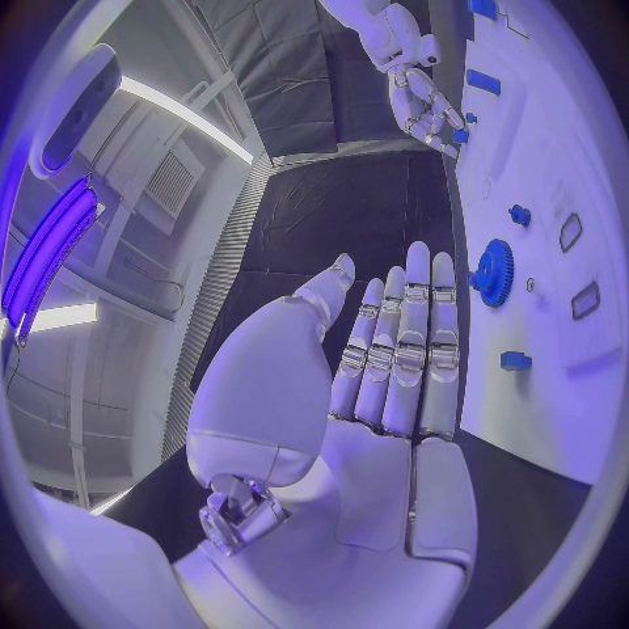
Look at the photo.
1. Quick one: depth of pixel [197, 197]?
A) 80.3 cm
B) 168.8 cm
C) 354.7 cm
B
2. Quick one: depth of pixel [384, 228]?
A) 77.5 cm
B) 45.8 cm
A
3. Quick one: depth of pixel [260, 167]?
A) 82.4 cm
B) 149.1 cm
B
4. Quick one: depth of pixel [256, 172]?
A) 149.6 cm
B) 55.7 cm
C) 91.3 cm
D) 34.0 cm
A
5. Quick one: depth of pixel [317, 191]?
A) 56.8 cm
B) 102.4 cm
B
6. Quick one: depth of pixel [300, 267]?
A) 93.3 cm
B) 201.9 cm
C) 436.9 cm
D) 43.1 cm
A
